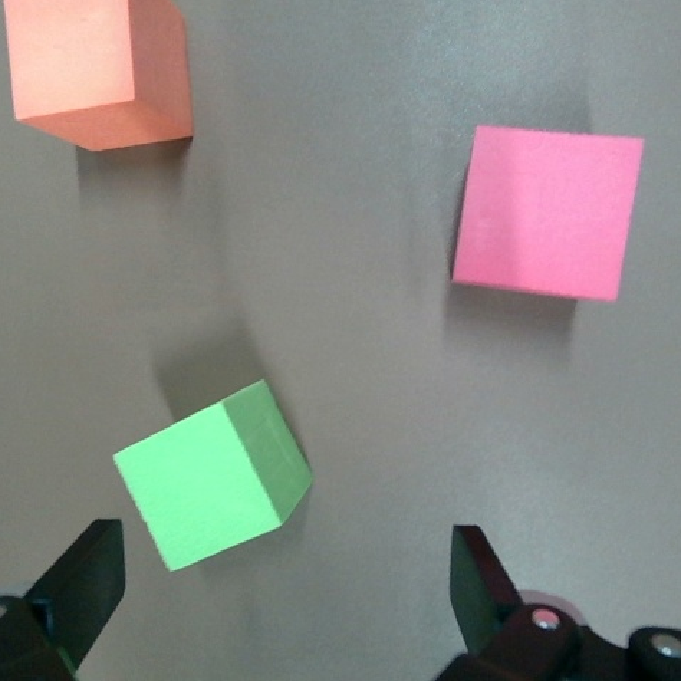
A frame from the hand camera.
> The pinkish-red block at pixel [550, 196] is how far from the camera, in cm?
Around 20.7 cm.
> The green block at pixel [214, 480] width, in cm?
Around 8.1 cm.
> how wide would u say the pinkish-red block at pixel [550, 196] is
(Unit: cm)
Around 6.0 cm.
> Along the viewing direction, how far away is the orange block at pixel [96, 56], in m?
Around 0.235 m.
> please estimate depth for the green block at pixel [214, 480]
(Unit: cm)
Around 24.5 cm.
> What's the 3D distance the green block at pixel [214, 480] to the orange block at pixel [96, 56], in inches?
Around 7.4 in.
